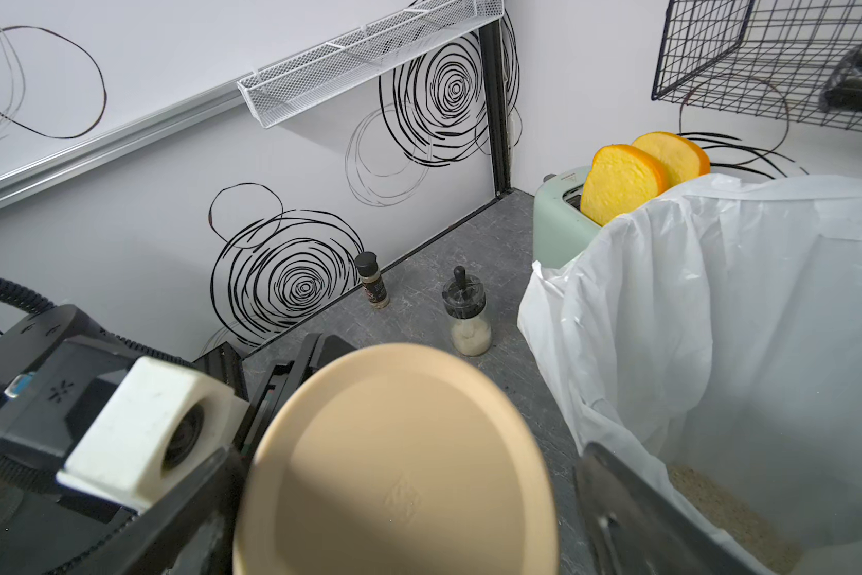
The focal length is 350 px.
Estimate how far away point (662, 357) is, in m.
0.29
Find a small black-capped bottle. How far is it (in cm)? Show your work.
Position in the image: (366, 267)
Opposite edges: (363, 252), (379, 308)
Span in pixels = √((379 − 363)² + (308 − 252)²) = 58 px
Real span ≈ 11.0 cm
Distance from the camera = focal length × real span / span in pixels = 350 × 11.0 / 58 = 66.4 cm
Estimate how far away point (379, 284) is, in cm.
64.3
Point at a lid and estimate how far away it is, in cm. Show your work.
Position in the image: (397, 475)
Opposite edges: (254, 459), (542, 459)
Span in pixels = 542 − 254 = 288 px
Real span ≈ 7.4 cm
Distance from the camera = focal length × real span / span in pixels = 350 × 7.4 / 288 = 9.0 cm
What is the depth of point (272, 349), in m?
0.67
